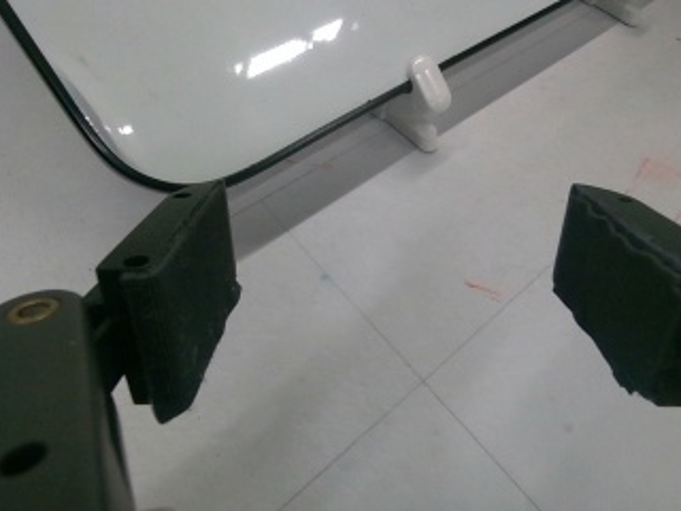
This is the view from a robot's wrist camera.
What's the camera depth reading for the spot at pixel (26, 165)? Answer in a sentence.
The spot at pixel (26, 165) sits about 190 millimeters away.

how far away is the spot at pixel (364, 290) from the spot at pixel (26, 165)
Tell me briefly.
approx 144 millimeters

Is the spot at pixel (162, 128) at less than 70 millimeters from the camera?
No

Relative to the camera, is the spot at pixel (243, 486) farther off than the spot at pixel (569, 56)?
No

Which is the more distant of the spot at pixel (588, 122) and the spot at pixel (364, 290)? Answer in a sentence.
The farther one is the spot at pixel (588, 122).

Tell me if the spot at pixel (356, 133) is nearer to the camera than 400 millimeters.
Yes

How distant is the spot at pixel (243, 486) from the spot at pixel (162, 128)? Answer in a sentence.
It's about 107 millimeters.

